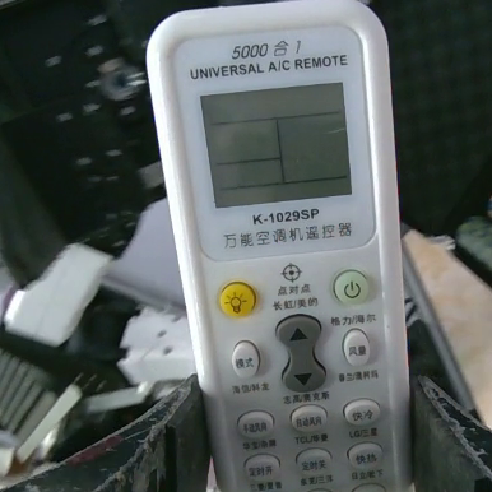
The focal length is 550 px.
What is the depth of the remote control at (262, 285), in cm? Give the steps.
Physical size ~ 4.7 cm
Opposite edges: (185, 293), (402, 272)
Apparent size = sqrt((402 - 185)**2 + (293 - 272)**2) = 218 px
Distance from the camera = focal length * physical size / apparent size = 550 * 4.7 / 218 = 11.9 cm
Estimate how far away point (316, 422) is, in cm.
12.7
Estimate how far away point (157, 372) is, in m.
0.555
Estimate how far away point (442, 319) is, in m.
0.641
